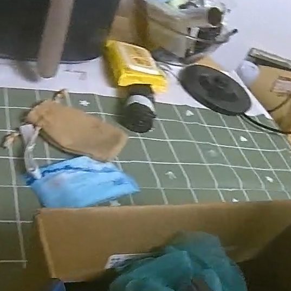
[request] How much extra distance from the camera does pixel [279, 57] have compared with the cardboard box located at [286, 235]? No need to be exact. Spell it out.
[reply] thirty-five inches
[request] Find the real distance, not the image one, between pixel [48, 238] and the cardboard box located at [286, 235]. No need to be exact. Spell it out.
[reply] nine inches
[request] Measure the straight-line distance from pixel [122, 249] to pixel [241, 144]. No need to be exact. Spell it out.
[reply] eighteen inches
[request] Who's farther from the camera here, pixel [122, 249] or pixel [57, 97]?
[reply] pixel [57, 97]
[request] How much is the distance from pixel [279, 57] to pixel [199, 11]? No need to be exact. Spell it out.
[reply] twenty-eight inches
